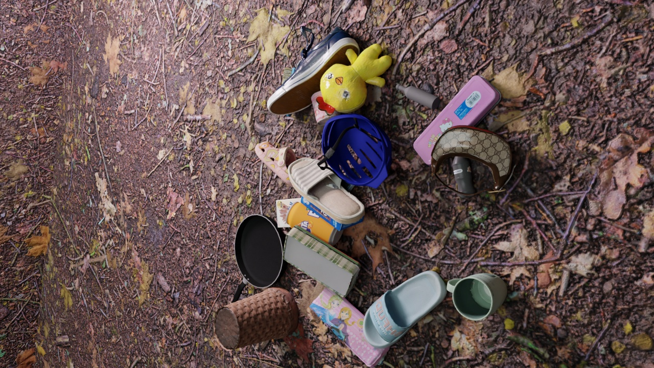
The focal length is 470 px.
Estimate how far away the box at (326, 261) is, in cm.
120.3
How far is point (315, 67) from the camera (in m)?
1.174
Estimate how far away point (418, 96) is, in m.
1.055
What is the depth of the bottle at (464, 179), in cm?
99.8
